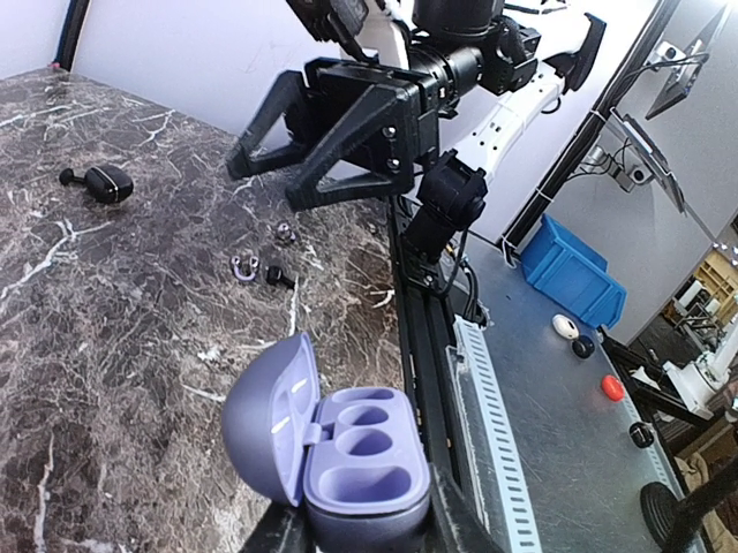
Q: So how far away from us is point x=85, y=283 in this picture, in centimetres? Just the number.
A: 25.8
Q: Need depth of point x=69, y=103 from the camera. Use centimetres. Just the number.
A: 44.5
Q: From where the camera stands, is point x=385, y=402 or point x=487, y=121 closer?
A: point x=385, y=402
Q: checking depth order, point x=32, y=168 or point x=95, y=35 nearer the camera?
A: point x=32, y=168
Q: i need the depth for point x=456, y=220
Use centimetres. Just the number.
A: 50.2
